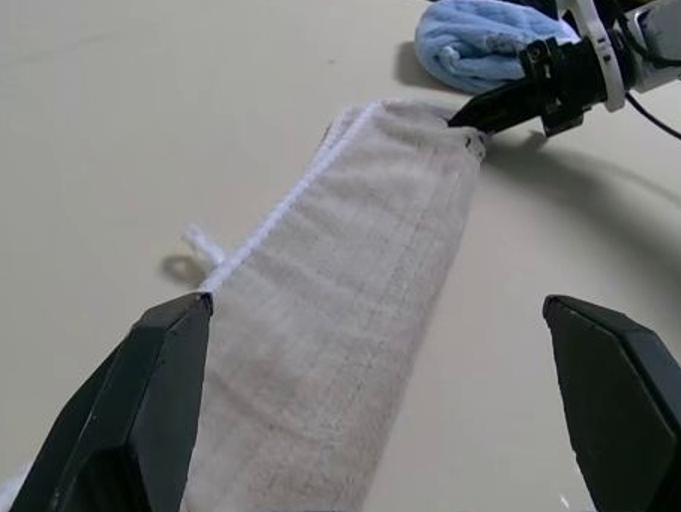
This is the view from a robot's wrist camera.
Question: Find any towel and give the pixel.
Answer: 357,313

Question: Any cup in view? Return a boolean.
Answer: False

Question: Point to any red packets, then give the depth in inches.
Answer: I can't tell, because I don't see any red packets.

